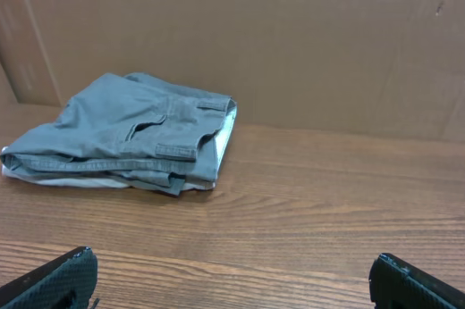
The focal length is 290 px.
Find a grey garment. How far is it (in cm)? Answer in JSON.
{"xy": [123, 134], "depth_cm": 37.4}
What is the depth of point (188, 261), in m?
0.298
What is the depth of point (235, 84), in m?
0.572
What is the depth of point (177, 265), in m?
0.293
